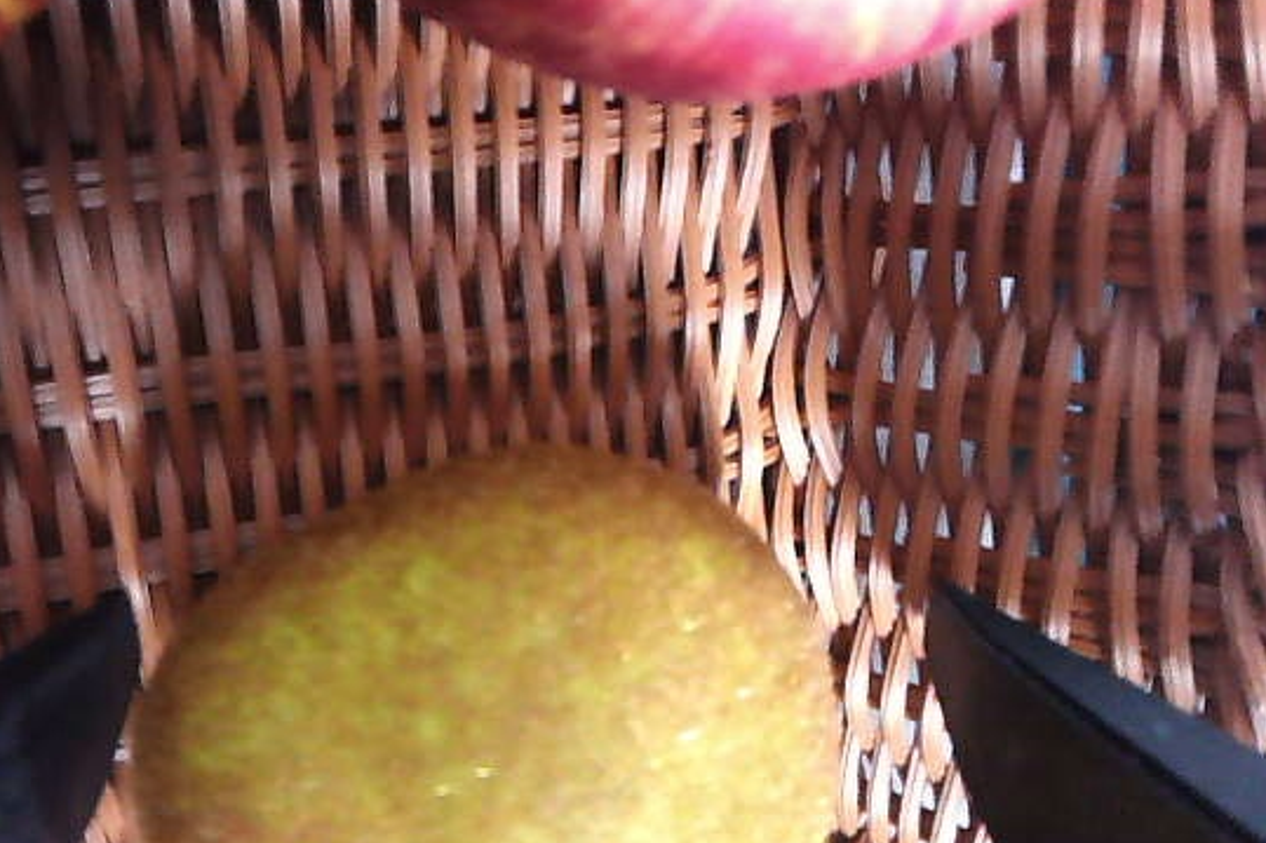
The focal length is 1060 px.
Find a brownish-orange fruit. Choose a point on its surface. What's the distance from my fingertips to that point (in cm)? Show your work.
Where the fingertips would meet: at (545, 621), depth ≈ 12.3 cm
Brownish-orange fruit: at (485, 703), depth ≈ 10.0 cm
Forward = object depth - fingertip depth = 10.0 - 12.3 = -2.3 cm
Right of the fingertips ≈ -0.6 cm
Down from the fingertips ≈ 0.2 cm
Distance = sqrt(forward^2 + right^2 + down^2) = sqrt((-2.3)^2 + (-0.6)^2 + 0.2^2) = 2.4 cm
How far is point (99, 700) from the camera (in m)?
0.112
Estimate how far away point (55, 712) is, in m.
0.103
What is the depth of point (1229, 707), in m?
0.106
